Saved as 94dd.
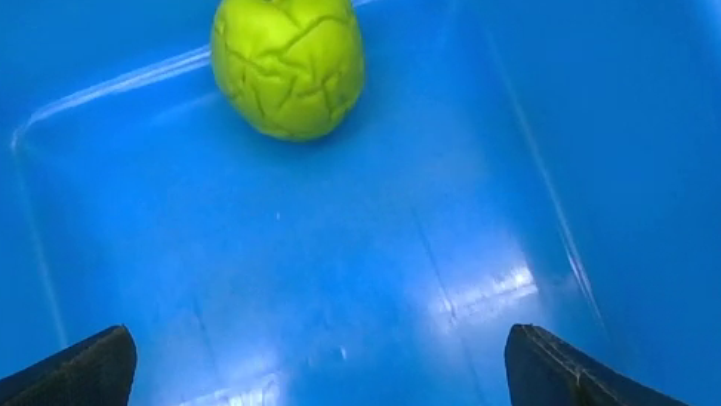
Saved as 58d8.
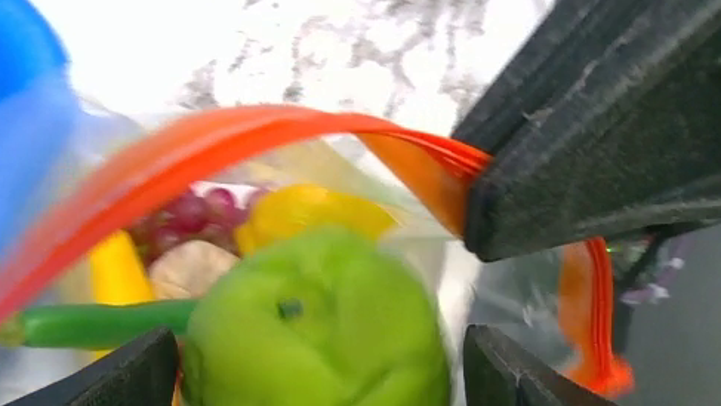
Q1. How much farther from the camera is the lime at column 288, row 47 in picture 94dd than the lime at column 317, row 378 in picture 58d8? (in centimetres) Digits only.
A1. 12.4

